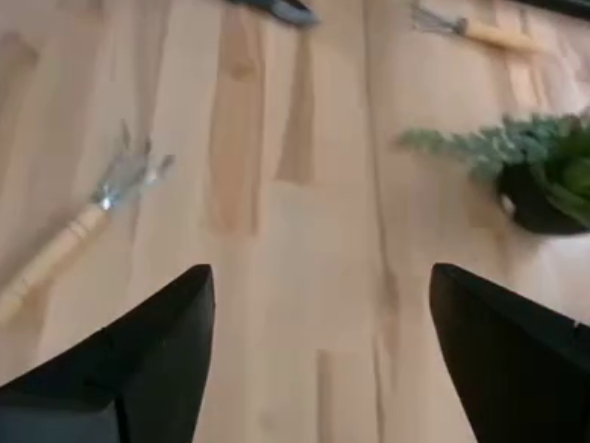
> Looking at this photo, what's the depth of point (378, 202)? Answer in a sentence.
Point (378, 202) is at a depth of 41.5 centimeters.
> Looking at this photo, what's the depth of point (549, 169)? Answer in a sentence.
Point (549, 169) is at a depth of 39.0 centimeters.
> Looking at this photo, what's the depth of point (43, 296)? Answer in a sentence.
Point (43, 296) is at a depth of 31.0 centimeters.
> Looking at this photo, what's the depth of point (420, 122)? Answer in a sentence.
Point (420, 122) is at a depth of 46.4 centimeters.
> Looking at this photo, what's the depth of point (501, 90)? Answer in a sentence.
Point (501, 90) is at a depth of 51.8 centimeters.
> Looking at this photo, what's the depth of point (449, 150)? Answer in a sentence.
Point (449, 150) is at a depth of 45.7 centimeters.
